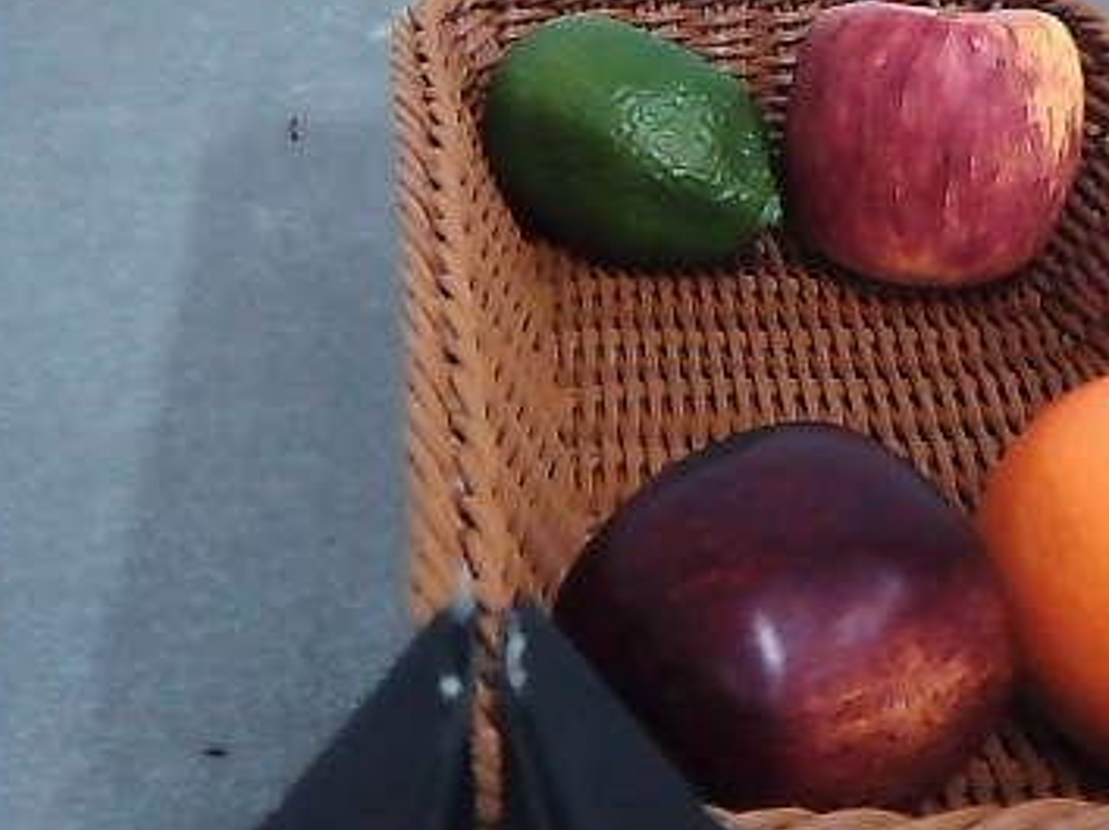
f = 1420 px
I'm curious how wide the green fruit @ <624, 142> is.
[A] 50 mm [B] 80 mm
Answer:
[B] 80 mm
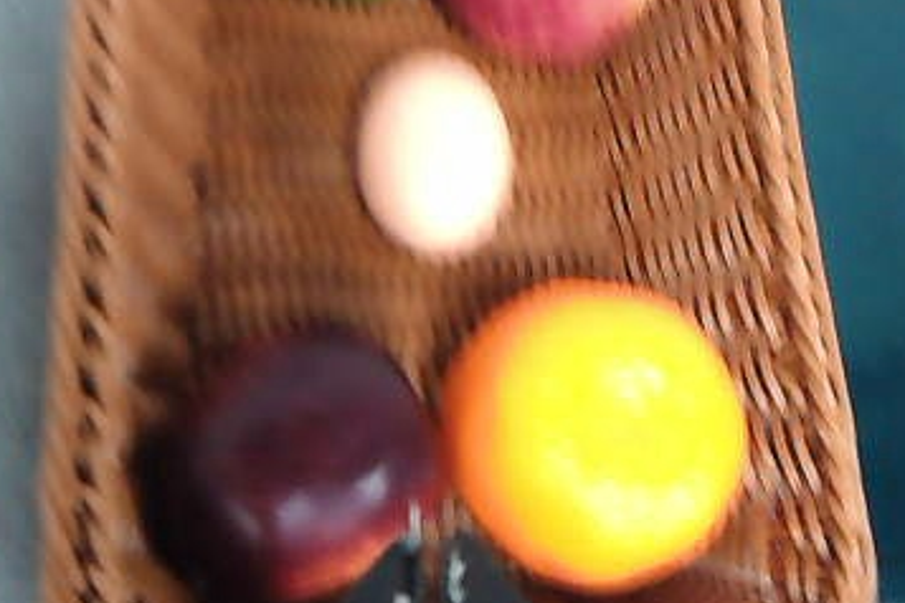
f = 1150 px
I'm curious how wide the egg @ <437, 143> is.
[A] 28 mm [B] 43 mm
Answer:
[B] 43 mm
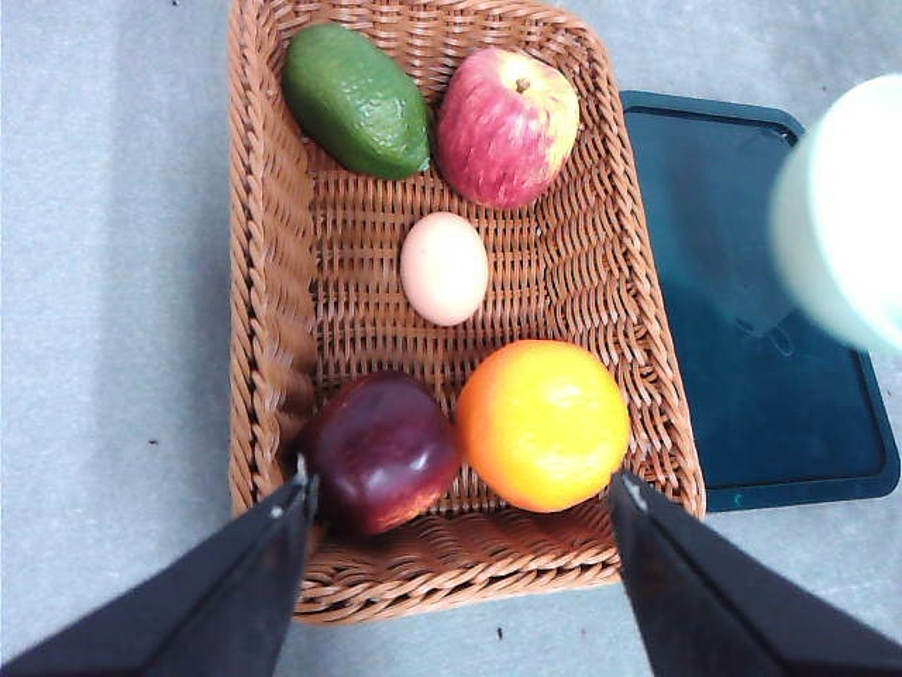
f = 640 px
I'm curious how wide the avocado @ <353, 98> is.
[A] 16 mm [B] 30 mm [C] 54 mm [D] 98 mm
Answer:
[C] 54 mm
